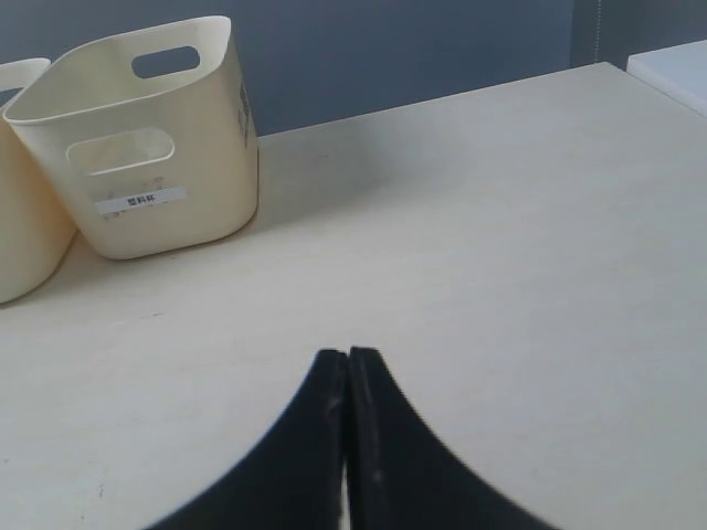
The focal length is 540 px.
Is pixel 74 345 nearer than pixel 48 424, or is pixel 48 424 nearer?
pixel 48 424

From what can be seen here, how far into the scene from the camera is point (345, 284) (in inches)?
16.31

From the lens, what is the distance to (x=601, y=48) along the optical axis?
3.020ft

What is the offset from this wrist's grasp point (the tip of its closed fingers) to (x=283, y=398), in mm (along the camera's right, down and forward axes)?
(-41, 64, 217)

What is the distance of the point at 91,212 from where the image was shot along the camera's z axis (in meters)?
0.455

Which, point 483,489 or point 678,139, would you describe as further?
point 678,139

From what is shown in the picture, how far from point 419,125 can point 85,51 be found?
14.42 inches

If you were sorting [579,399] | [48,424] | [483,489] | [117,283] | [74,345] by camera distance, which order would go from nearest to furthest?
[483,489] → [579,399] → [48,424] → [74,345] → [117,283]

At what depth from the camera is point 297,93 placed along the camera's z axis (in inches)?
37.90

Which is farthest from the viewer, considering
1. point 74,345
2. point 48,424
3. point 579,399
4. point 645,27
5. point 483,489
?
point 645,27

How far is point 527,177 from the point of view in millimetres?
489

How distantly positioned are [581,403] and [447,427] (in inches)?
2.89

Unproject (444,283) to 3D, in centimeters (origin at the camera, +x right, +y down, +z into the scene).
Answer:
(6.8, 3.0, 39.6)

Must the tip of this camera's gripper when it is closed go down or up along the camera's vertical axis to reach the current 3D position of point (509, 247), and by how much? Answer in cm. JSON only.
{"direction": "up", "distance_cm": 2.8}

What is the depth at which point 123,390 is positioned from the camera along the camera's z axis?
0.367 m

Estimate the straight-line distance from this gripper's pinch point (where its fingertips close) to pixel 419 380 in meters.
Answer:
0.219

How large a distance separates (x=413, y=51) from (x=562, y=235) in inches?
24.30

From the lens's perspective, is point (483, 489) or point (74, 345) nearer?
point (483, 489)

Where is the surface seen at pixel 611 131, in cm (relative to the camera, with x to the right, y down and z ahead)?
(25.0, -10.6, 52.7)

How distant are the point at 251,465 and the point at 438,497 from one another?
0.025 meters

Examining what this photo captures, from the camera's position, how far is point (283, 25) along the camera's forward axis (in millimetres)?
899

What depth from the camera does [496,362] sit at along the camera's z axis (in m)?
0.330

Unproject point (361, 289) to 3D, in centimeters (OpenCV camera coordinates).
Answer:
(0.8, 3.6, 40.6)

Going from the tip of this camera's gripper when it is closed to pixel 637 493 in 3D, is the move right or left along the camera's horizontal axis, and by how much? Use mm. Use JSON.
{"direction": "right", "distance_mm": 134}

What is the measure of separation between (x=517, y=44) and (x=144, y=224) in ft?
2.447

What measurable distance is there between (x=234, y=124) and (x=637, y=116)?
0.390m

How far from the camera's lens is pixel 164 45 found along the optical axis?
0.606 m
